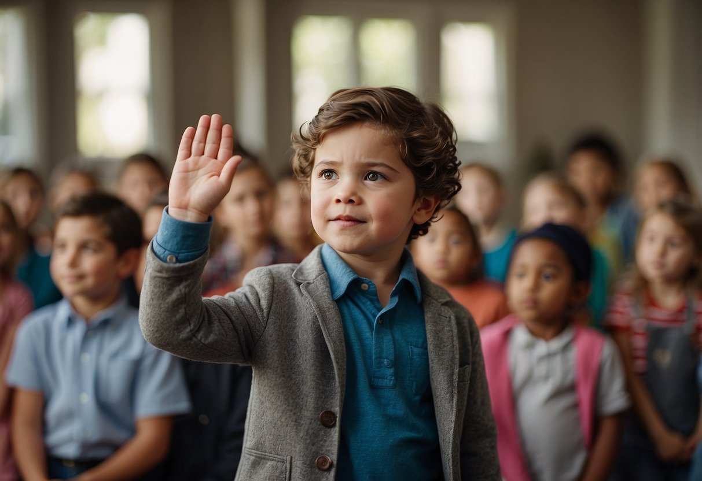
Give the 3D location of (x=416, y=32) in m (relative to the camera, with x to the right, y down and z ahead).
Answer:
(0.69, -2.17, 7.35)

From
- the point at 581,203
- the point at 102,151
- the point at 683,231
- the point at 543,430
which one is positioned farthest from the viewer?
the point at 102,151

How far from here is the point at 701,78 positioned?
701 centimetres

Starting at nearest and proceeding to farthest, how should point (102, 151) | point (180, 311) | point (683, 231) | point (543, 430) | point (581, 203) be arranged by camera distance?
1. point (180, 311)
2. point (543, 430)
3. point (683, 231)
4. point (581, 203)
5. point (102, 151)

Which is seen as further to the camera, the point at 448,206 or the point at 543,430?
the point at 448,206

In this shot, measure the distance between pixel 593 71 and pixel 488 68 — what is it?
1.25 metres

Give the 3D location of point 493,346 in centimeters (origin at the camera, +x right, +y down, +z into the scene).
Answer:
(42, 32, 210)

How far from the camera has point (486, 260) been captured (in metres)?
3.21

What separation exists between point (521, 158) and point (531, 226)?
4.61 metres

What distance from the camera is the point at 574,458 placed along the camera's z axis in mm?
2021

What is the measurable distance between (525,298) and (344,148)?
1000 mm

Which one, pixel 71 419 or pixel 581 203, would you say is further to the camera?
pixel 581 203

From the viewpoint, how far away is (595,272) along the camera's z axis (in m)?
3.00

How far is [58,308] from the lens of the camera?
2.13 metres

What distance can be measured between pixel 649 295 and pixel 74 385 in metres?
1.96

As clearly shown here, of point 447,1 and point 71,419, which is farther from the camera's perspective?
point 447,1

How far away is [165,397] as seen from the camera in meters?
2.02

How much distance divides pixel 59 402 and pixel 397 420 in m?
1.17

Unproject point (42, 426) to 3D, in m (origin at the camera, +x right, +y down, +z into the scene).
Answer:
(-0.90, 0.54, 2.05)

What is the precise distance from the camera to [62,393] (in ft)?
6.63

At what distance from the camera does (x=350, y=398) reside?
1.28 meters

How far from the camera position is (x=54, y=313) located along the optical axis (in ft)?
7.00

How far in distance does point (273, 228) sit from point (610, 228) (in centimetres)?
186
